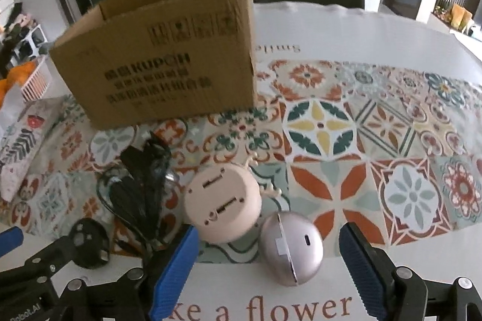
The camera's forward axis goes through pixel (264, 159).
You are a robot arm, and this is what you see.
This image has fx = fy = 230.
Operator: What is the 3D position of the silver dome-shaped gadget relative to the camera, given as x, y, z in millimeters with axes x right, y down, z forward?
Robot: [17, 65, 163]
